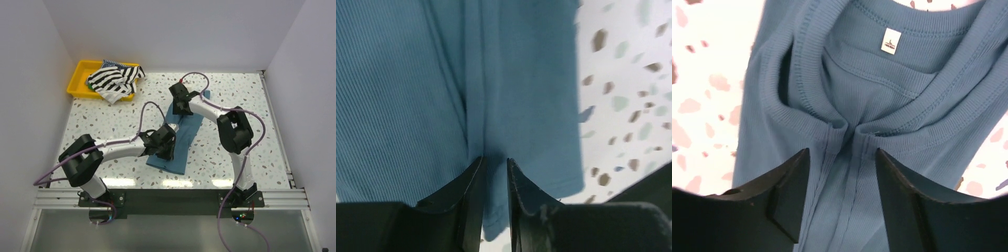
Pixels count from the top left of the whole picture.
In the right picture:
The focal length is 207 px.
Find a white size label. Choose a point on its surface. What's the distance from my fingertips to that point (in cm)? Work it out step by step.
Where the fingertips would meet: pixel (842, 154), depth ≈ 14.9 cm
White size label: pixel (891, 41), depth ≈ 15.2 cm
Ahead = object depth − fingertip depth = 15.2 − 14.9 = 0.3 cm
Right of the fingertips ≈ 3.6 cm
Down from the fingertips ≈ -8.3 cm
Distance = √(ahead² + right² + down²) = √(0.3² + 3.6² + (-8.3)²) = 9.1 cm
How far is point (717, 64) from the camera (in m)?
0.157
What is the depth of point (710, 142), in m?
0.175
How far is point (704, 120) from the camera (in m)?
0.169
